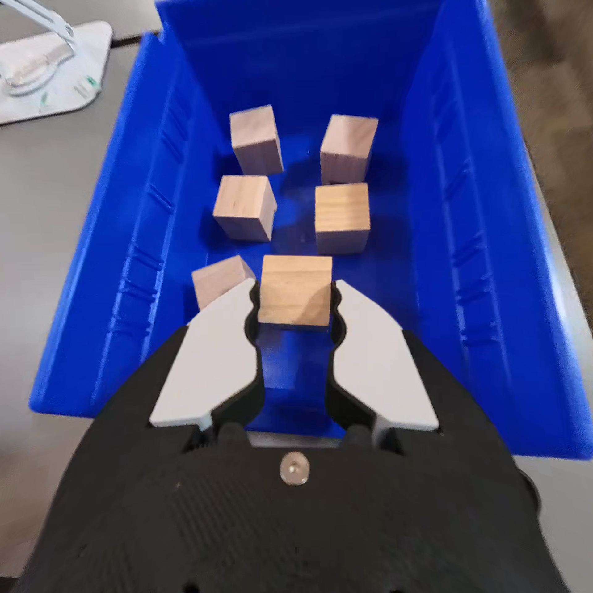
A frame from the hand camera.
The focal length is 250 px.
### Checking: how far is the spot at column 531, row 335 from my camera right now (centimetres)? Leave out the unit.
9.7

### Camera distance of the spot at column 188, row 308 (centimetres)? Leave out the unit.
20.3

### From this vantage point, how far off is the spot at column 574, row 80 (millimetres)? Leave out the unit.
1024

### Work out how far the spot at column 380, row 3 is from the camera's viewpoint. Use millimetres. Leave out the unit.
177

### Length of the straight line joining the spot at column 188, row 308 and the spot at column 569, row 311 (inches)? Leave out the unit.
11.3

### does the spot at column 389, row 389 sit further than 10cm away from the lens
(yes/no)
no

